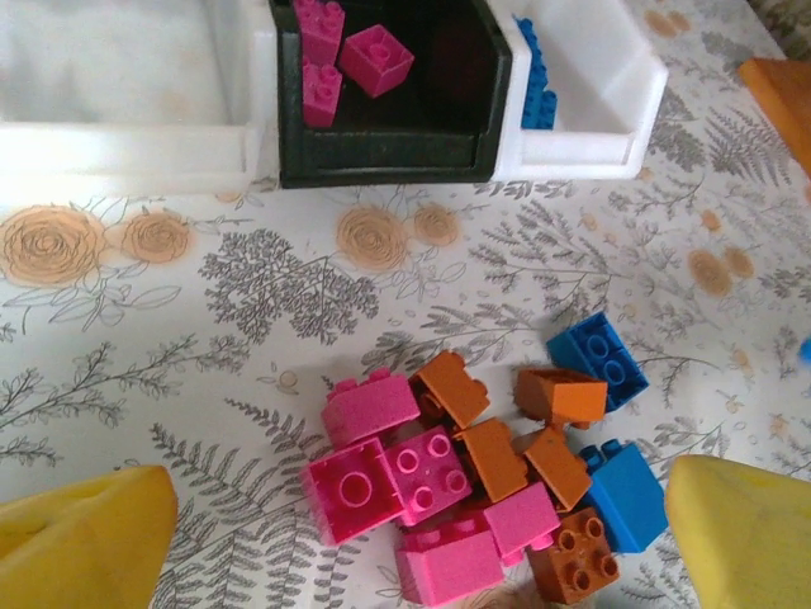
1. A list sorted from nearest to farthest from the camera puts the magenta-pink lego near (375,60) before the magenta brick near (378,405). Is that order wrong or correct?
wrong
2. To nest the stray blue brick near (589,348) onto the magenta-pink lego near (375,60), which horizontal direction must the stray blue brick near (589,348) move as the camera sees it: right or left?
left
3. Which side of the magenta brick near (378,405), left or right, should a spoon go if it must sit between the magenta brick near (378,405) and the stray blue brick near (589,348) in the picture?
right
